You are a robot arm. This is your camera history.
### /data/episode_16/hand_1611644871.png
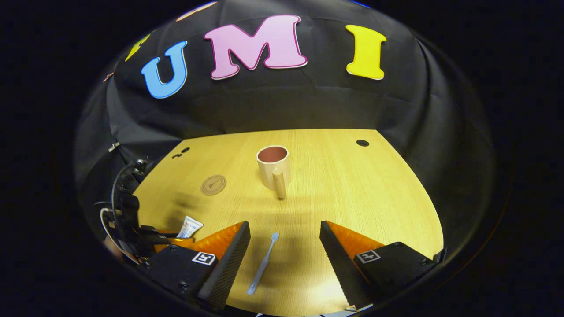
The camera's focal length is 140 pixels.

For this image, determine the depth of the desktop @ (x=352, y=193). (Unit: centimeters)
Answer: The desktop @ (x=352, y=193) sits 31 cm from the camera.
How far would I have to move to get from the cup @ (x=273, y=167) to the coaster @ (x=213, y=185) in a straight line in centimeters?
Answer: Going straight from the cup @ (x=273, y=167) to the coaster @ (x=213, y=185) covers 22 cm.
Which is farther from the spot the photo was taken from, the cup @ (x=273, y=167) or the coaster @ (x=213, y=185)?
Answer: Between the cup @ (x=273, y=167) and the coaster @ (x=213, y=185), the one lying at greater depth is the coaster.
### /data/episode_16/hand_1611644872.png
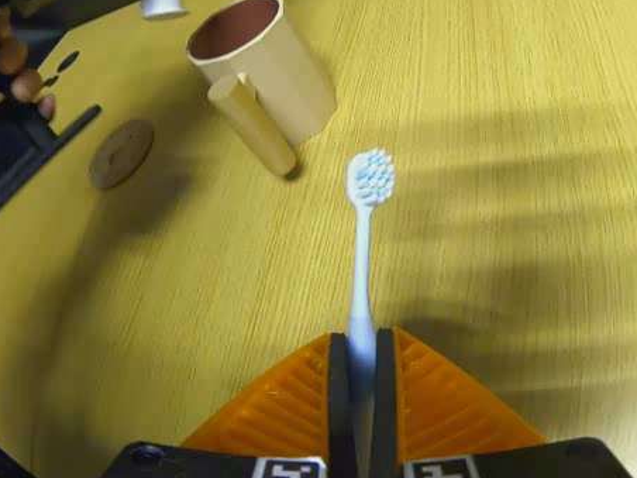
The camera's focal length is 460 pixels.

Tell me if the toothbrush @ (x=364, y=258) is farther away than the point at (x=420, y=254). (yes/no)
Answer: No
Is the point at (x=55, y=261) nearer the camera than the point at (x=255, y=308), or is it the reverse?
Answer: Between the point at (x=55, y=261) and the point at (x=255, y=308), the one more in the foreground is the point at (x=255, y=308).
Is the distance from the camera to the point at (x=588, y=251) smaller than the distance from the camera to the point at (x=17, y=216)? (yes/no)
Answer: Yes
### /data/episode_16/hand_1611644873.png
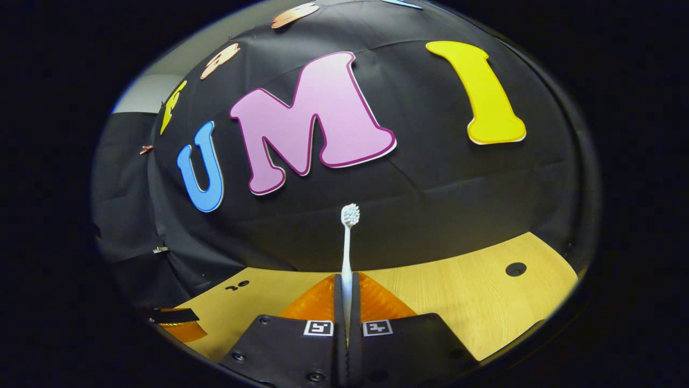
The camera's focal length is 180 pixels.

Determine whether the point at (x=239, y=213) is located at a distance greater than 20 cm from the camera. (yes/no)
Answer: Yes
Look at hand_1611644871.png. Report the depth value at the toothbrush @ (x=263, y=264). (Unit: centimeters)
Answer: The camera sees the toothbrush @ (x=263, y=264) at a depth of 19 cm.
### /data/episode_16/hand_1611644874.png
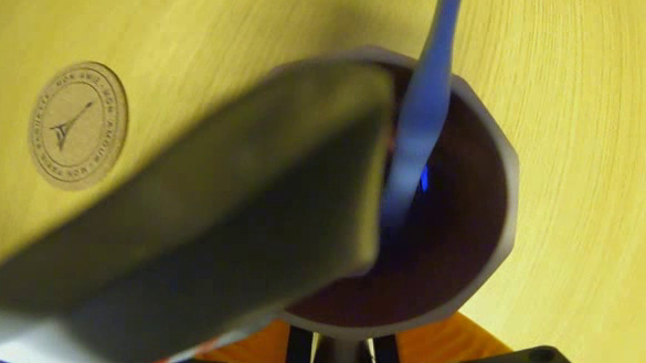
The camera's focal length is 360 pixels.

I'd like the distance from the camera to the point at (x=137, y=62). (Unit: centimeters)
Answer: From where the picture was taken, the point at (x=137, y=62) is about 18 cm away.
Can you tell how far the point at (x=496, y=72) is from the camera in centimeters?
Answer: The point at (x=496, y=72) lies at roughly 18 cm from the camera.
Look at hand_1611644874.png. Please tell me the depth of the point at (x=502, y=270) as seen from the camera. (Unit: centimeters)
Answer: The point at (x=502, y=270) lies at roughly 18 cm from the camera.
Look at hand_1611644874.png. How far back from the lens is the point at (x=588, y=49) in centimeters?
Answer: By my estimate, the point at (x=588, y=49) is 17 cm from the camera.
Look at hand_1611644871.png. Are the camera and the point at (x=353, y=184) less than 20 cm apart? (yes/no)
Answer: No
